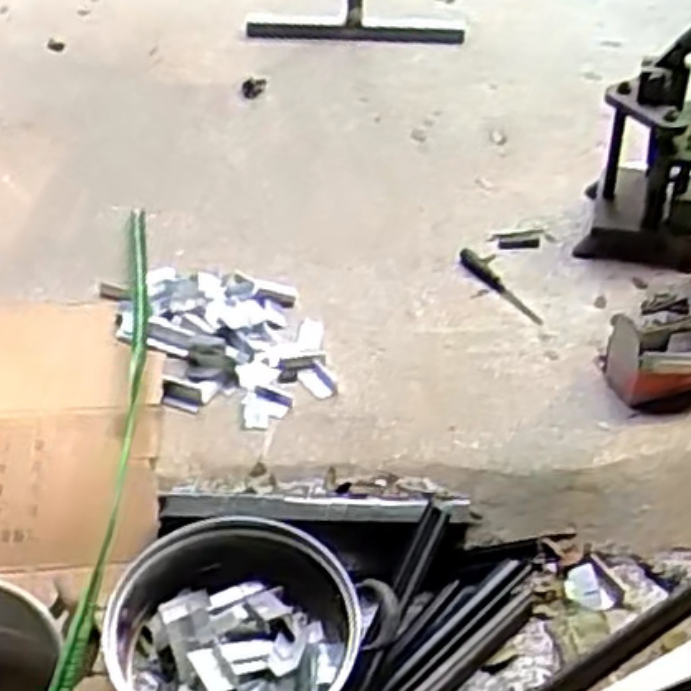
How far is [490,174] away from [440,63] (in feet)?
1.616

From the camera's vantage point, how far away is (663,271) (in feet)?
5.655

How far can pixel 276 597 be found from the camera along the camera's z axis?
1.209 meters

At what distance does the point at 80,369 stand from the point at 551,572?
0.711 m

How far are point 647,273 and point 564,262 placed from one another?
0.457 ft

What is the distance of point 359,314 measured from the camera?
163.7 centimetres

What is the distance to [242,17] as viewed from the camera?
8.282 feet

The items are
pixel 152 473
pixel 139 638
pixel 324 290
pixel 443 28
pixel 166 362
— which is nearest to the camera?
pixel 139 638

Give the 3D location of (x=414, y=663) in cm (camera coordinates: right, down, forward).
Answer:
(8.0, 36.9, 118.6)

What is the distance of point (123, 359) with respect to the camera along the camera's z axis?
1.507m

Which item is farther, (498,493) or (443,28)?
(443,28)

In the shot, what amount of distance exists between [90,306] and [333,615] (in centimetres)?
68.3

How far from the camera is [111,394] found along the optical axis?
4.654 feet

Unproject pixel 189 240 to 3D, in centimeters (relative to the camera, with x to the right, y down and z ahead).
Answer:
(-28.1, -18.8, 187.9)

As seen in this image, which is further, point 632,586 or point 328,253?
point 328,253

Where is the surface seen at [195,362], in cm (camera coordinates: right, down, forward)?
(-21.6, 2.5, 149.9)

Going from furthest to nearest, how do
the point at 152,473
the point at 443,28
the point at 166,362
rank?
the point at 443,28 → the point at 166,362 → the point at 152,473

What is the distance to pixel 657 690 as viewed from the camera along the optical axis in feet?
3.771

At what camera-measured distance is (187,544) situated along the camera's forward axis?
1.235 metres

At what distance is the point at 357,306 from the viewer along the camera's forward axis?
1.658 metres

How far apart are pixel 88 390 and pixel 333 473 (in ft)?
1.201

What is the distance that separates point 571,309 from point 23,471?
87.5cm

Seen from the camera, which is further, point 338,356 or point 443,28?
point 443,28
